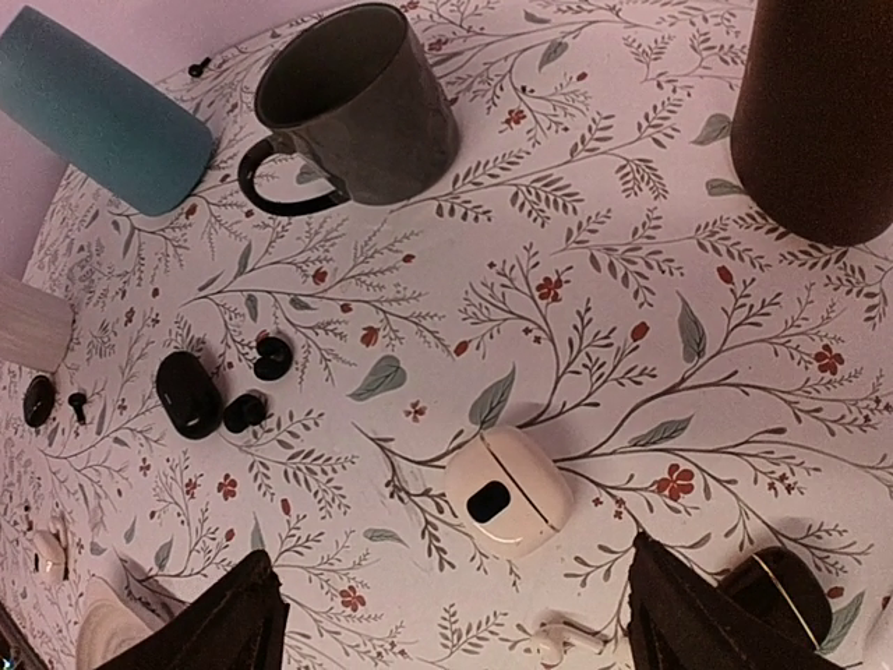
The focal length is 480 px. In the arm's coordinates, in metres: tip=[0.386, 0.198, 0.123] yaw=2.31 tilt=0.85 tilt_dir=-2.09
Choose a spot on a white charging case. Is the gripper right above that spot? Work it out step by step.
White charging case: at (509, 494)
Spot straight below the gripper: (533, 540)
Offset right in the picture ≈ -0.007 m
Offset up in the picture ≈ 0.019 m
Picture right, in the arm's axes = (cos(yaw), sin(yaw)) = (cos(2.31), sin(2.31)) = (-0.674, 0.739)
Picture up, in the arm's axes = (-sin(yaw), cos(yaw)) = (-0.739, -0.674)
Move = offset right × picture right + offset up × picture up = -0.007 × (-0.674, 0.739) + 0.019 × (-0.739, -0.674) = (-0.009, -0.018) m
Goal = tip + move = (0.386, 0.198) + (-0.009, -0.018) = (0.377, 0.180) m
Length of the move = √((-0.009)² + (-0.018)²) = 0.02012 m
Lined up (within 0.02 m)? 0.02012 ≥ 0.02, so no
